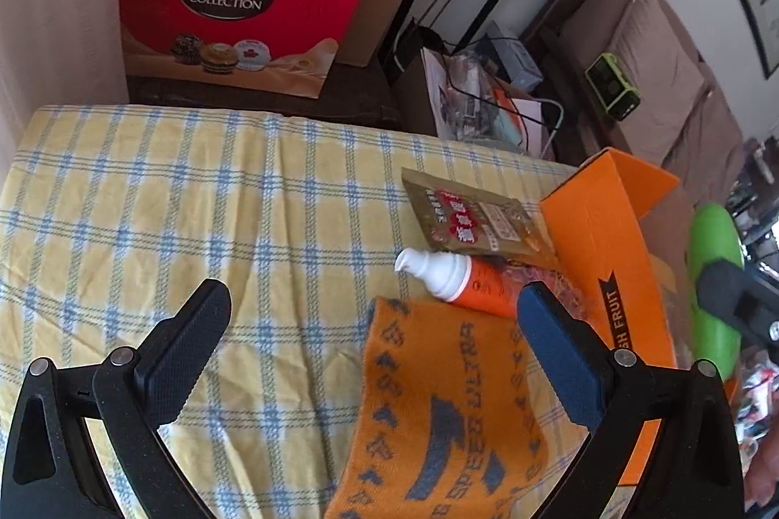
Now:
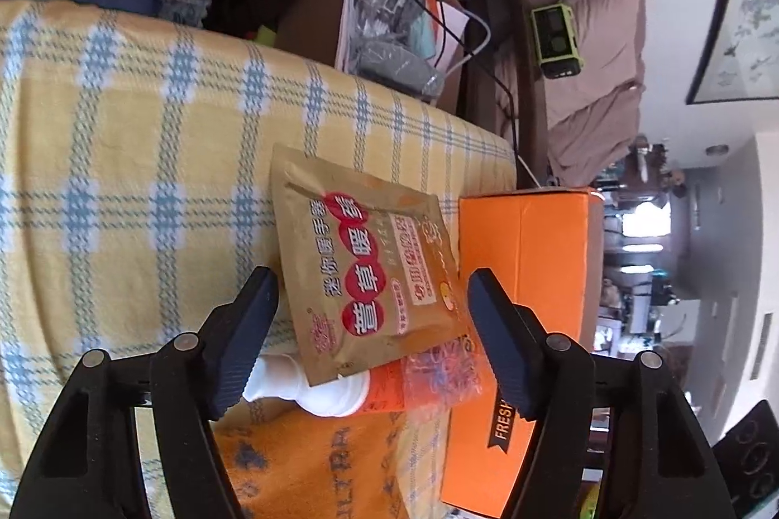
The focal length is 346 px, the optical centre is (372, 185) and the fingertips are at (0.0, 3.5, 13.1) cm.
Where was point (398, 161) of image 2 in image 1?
[480, 177]
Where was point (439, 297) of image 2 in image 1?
[523, 240]
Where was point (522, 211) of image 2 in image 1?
[578, 187]
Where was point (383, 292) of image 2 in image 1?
[476, 228]
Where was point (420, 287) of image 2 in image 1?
[505, 232]
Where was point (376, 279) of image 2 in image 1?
[470, 221]
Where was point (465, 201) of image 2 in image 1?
[543, 202]
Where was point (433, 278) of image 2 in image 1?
[518, 232]
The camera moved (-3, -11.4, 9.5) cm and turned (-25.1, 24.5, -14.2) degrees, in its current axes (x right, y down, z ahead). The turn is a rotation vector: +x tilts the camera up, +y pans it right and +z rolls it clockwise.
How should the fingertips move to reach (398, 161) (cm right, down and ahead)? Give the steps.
Same point in image 1: (480, 177)
Lens distortion: small
Corrected for the turn = (480, 177) rotated by (25.1, -24.5, 14.2) degrees = (349, 27)
Shift in y = 27 − 161 = -134 px
Pixels from centre = 27 − 185 = -158 px
Depth = (focal length × move down − pixels from centre × move ahead) ÷ shift = (346 × (-11.4) − (-158) × 9.5) ÷ (-134) = (-3944.4 − (-1501)) ÷ (-134) = -2443.4 ÷ (-134) = 18.2 cm
Right of the camera = (x − centre x) × depth ÷ focal length = (398 − 372) × 18.2 ÷ 346 = 1.4 cm
Down from the camera = (y − centre y) × depth ÷ focal length = (161 − 185) × 18.2 ÷ 346 = -1.3 cm
From the fingertips = (right, down, depth) − fingertips = (1.4, -1.3, 18.2) − (0.0, 3.5, 13.1) = (1.4, -4.8, 5.1) cm
Between the fingers? no
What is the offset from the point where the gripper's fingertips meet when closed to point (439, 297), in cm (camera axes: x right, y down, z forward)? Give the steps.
Same point in image 1: (523, 240)
Lens distortion: small
Corrected for the turn = (523, 240) rotated by (25.1, -24.5, 14.2) degrees = (369, 102)
Shift in y = 102 − 297 = -195 px
Pixels from centre = 102 − 185 = -83 px
Depth = (focal length × move down − pixels from centre × move ahead) ÷ shift = (346 × (-11.4) − (-83) × 9.5) ÷ (-195) = (-3944.4 − (-788.5)) ÷ (-195) = -3155.9 ÷ (-195) = 16.2 cm
Right of the camera ≈ 3.3 cm
Down from the camera ≈ 5.6 cm
From the fingertips = (right, down, depth) − fingertips = (3.3, 5.6, 16.2) − (0.0, 3.5, 13.1) = (3.3, 2.1, 3.1) cm
Between the fingers? no
